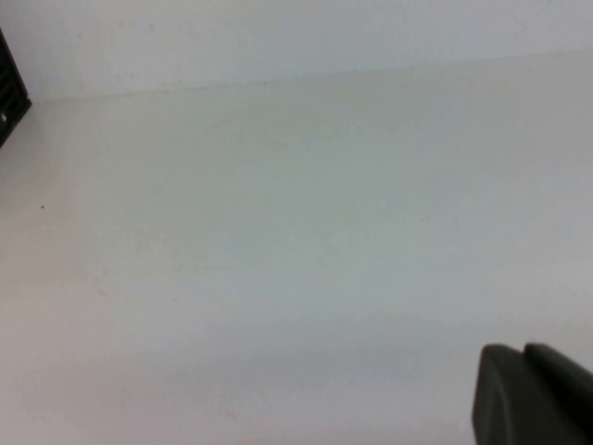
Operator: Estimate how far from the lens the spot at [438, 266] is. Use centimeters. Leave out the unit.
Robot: 35.7
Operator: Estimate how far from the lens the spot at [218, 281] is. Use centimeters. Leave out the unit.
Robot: 36.2
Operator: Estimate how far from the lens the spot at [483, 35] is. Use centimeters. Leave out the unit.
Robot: 56.4
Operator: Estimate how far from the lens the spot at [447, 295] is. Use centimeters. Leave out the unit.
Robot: 33.8
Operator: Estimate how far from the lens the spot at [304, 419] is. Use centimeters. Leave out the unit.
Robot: 28.3
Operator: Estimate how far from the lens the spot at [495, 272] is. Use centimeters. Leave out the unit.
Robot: 35.0
